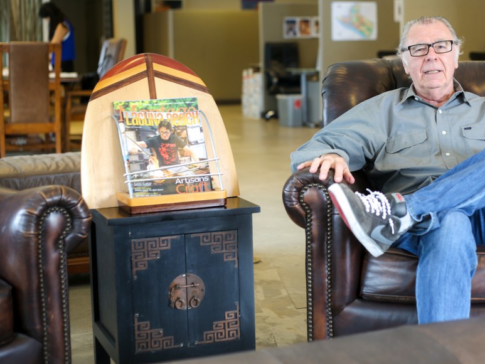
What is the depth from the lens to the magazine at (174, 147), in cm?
203.7
